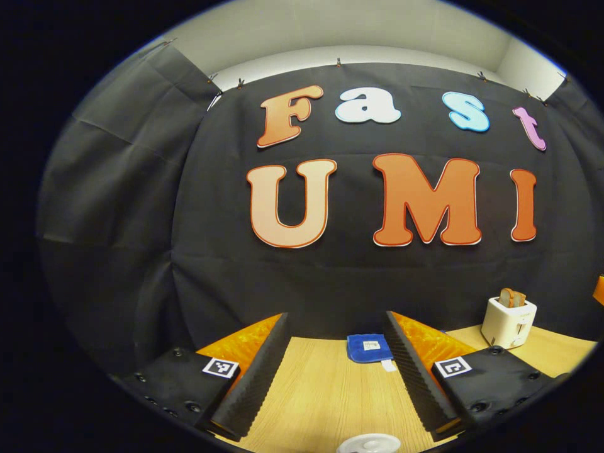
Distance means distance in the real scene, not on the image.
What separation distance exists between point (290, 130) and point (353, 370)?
2.952ft

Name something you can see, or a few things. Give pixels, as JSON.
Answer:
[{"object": "wooden table", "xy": [323, 391]}]

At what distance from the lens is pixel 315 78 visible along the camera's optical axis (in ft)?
2.124

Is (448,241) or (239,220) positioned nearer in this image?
(448,241)

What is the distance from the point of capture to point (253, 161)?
70.2 cm

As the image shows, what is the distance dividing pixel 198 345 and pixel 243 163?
2.946 feet

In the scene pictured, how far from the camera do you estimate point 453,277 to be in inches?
18.38

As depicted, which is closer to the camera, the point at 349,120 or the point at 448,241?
the point at 448,241

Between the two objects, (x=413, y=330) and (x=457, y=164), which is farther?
(x=457, y=164)

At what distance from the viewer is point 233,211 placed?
2.295ft

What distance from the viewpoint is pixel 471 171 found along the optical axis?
0.431 metres

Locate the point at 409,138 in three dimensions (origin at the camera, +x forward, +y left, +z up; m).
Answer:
(0.518, -0.331, 0.328)

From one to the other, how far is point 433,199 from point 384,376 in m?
0.583

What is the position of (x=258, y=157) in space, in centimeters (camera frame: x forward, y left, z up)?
(69.5, 16.9, 28.6)

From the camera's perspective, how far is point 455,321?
1.521ft

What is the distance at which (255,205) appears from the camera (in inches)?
26.76

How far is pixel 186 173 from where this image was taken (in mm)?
708

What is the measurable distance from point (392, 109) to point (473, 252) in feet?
1.999
